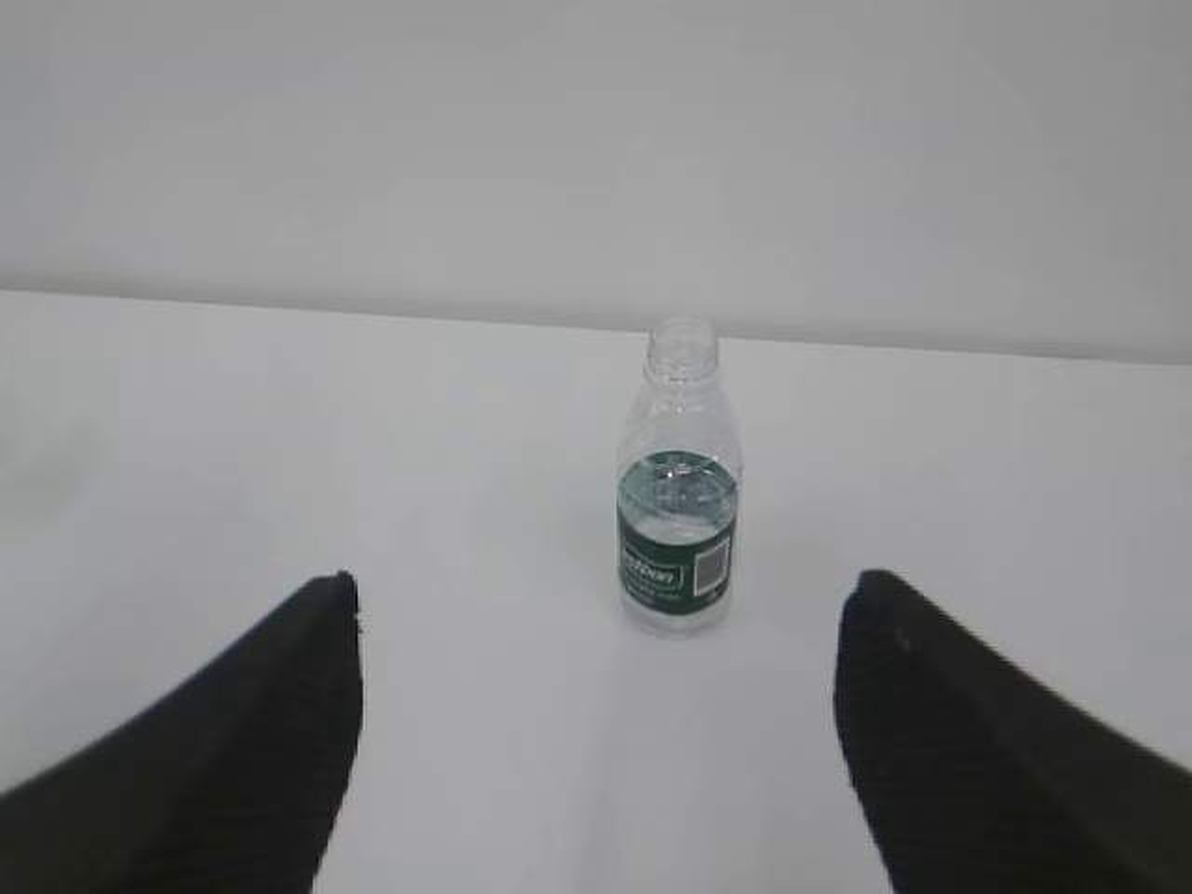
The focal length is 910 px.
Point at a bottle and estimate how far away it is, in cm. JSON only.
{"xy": [680, 487], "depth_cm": 39.7}
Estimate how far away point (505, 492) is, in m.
0.550
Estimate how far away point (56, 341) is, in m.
0.682
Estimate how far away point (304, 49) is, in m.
0.580
